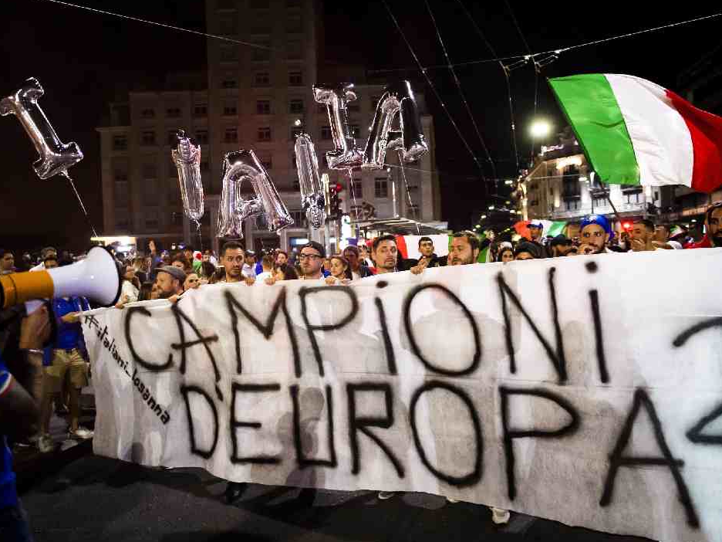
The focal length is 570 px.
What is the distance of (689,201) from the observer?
47.0m

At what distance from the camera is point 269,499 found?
4.37m

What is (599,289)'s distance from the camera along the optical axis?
3172 mm

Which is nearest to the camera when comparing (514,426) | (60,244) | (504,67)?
(514,426)

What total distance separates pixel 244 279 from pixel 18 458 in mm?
3100

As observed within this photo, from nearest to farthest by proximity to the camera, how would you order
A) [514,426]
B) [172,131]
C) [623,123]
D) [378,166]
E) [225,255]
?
[514,426], [623,123], [225,255], [378,166], [172,131]

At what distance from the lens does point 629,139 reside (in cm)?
405

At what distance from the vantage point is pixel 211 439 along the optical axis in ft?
14.6

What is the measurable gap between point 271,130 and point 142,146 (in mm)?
12857

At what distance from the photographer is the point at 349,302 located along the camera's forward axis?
4.07m

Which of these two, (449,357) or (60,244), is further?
(60,244)

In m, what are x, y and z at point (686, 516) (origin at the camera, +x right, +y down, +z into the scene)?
(1.69, 1.27, 2.86)

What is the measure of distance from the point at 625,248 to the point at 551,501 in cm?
755

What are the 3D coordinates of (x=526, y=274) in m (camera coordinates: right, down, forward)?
(1.02, 0.02, 3.43)

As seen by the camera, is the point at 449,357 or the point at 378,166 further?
the point at 378,166

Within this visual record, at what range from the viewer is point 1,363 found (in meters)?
2.05

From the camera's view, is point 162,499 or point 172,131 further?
point 172,131

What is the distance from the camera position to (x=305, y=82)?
50623 mm

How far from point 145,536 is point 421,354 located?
2.21 m

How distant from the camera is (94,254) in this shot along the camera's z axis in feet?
8.86

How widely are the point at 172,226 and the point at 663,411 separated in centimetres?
5454

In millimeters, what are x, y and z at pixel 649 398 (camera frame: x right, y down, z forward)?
(1564, 691, 2995)

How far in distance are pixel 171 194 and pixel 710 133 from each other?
53.9 meters
